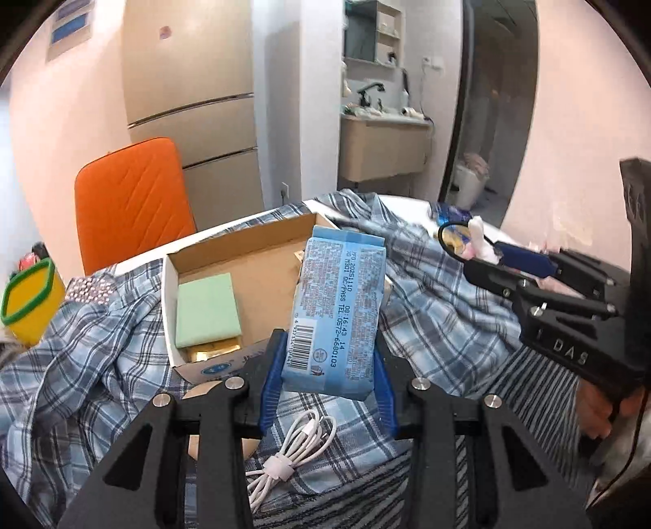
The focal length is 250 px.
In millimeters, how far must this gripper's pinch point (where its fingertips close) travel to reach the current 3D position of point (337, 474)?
129

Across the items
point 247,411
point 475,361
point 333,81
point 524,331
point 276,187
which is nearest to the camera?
point 247,411

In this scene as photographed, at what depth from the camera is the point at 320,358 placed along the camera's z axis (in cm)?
9.8

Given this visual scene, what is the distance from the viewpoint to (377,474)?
0.480 ft

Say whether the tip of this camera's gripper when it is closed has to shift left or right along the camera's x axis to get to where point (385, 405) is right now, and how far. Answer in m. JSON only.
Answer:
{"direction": "right", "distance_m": 0.021}

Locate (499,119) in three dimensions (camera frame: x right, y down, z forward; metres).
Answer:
(2.221, -1.931, 2.138)

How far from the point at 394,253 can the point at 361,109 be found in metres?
1.193

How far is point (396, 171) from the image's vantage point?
162.3 cm

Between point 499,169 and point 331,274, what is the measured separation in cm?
362.6

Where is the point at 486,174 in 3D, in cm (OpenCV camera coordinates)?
(154.7, -92.7, 189.7)

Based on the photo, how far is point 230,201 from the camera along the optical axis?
3.404ft

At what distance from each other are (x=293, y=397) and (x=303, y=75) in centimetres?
125.5

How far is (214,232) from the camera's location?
16.62 inches

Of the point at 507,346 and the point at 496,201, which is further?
the point at 496,201

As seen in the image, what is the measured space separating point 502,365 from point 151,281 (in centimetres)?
47.4

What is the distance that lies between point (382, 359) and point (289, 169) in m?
1.411

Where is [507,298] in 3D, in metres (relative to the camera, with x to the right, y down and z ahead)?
(0.112, 0.016, 0.123)

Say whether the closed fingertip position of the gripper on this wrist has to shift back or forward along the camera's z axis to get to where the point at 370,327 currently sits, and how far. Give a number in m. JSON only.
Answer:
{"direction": "back", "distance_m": 0.027}

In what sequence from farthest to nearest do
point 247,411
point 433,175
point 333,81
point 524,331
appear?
point 433,175 → point 333,81 → point 524,331 → point 247,411

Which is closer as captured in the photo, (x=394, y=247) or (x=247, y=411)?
(x=247, y=411)

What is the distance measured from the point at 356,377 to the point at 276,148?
5.034 feet

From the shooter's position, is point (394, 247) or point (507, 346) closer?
point (507, 346)

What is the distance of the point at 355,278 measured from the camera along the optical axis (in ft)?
0.361

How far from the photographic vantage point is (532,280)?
112 mm

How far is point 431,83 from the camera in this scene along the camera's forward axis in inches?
56.16

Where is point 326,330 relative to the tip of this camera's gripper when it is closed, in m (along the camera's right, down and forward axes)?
(0.001, -0.010, -0.029)

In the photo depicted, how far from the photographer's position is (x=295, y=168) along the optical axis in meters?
1.272
